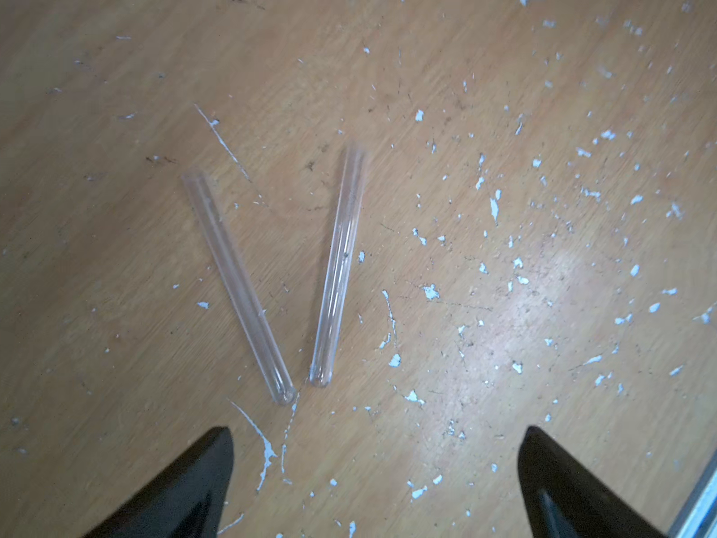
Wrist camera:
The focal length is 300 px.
1. Which one's further back, pixel (x=408, y=514) or pixel (x=163, y=508)?
My answer is pixel (x=408, y=514).
2. Which one's further back, pixel (x=100, y=496) or pixel (x=657, y=300)?
My answer is pixel (x=657, y=300).
3. Give me the direct distance from pixel (x=100, y=496) to pixel (x=163, y=508).
Roughly 18.0 centimeters in a straight line.
4. camera to pixel (x=505, y=462) distance pls
Roughly 20.3 centimeters from the viewpoint.
